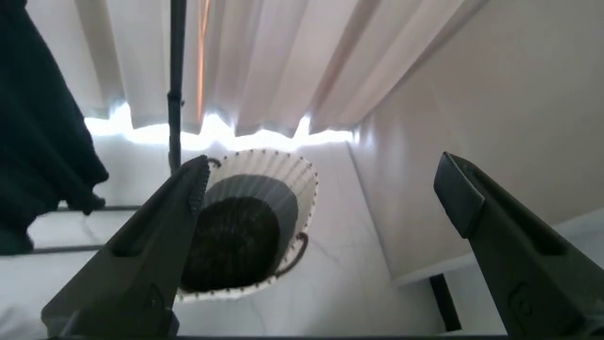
dist the surface at <406, 146> to the surface at <296, 292> (m): 0.80
distance camera to the surface at <217, 263> (m): 1.14
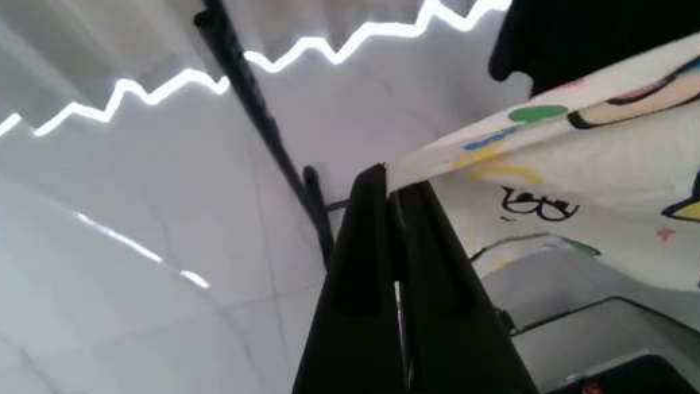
dist the surface at <378, 57> to the surface at <107, 45> (m): 0.78
distance camera to the surface at <246, 317> (m): 1.09
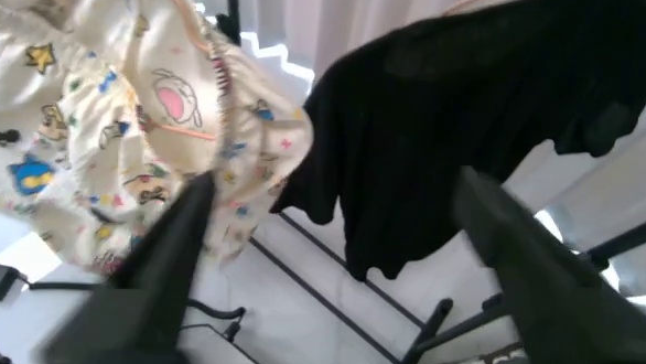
dist the surface at <312, 278> to the surface at <40, 299> (m): 0.84
distance camera to the surface at <40, 299> (m): 1.03
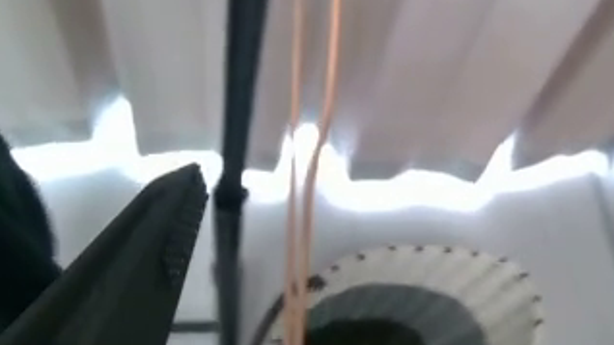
dist the surface at <528, 238> to the surface at <112, 185> (m): 0.92
distance camera to the surface at <257, 270> (m): 1.27
